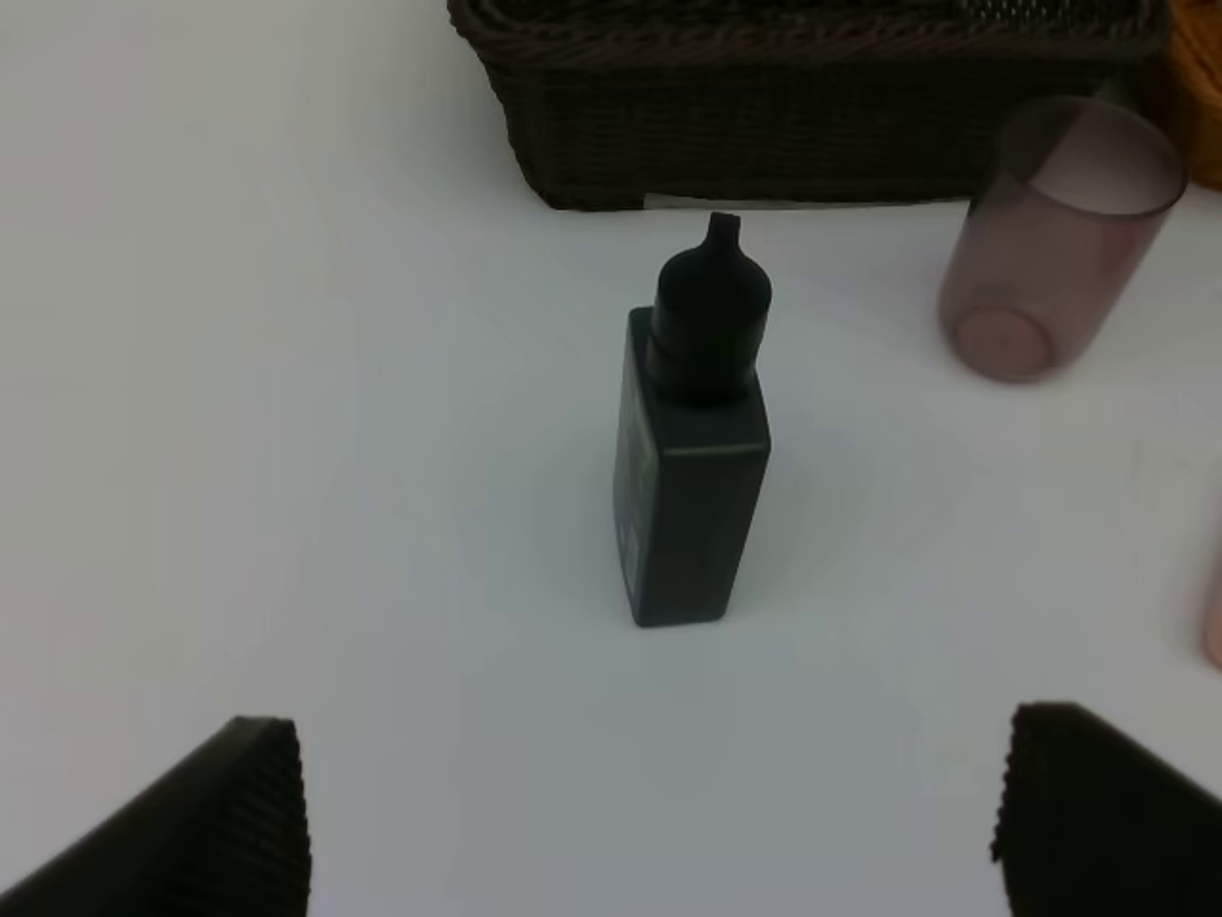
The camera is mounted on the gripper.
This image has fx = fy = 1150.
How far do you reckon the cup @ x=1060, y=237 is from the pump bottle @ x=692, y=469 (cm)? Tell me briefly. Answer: My estimate is 18.8 cm.
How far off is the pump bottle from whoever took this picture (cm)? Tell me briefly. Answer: It's roughly 33.3 cm from the lens.
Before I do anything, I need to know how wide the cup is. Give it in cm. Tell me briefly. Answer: Roughly 6.5 cm.
